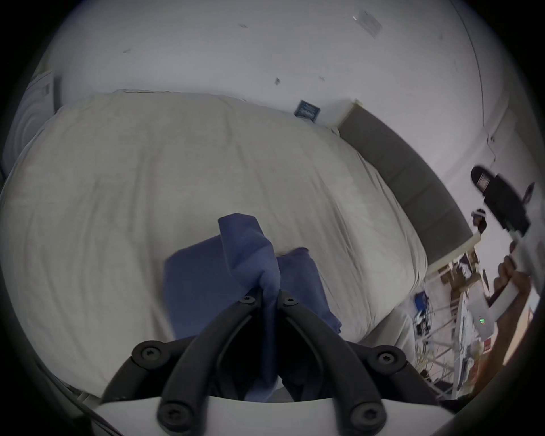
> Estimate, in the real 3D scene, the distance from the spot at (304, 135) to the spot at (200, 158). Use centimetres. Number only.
56.8
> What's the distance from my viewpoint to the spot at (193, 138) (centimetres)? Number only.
37.6
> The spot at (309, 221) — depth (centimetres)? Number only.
38.1
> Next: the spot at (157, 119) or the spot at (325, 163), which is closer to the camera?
spot at (157, 119)
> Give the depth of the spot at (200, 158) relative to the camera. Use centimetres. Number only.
34.5
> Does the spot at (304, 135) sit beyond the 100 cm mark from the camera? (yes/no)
No.
